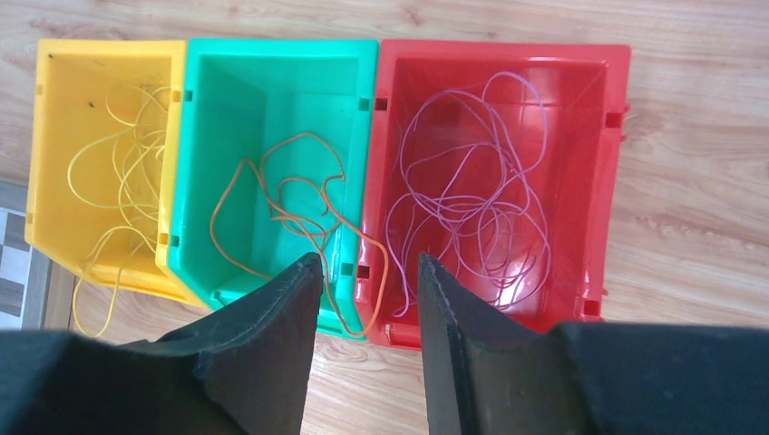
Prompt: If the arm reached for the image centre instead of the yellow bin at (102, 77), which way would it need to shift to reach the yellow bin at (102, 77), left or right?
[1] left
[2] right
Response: [1] left

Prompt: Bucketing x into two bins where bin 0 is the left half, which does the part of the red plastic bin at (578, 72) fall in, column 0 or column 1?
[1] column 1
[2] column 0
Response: [1] column 1

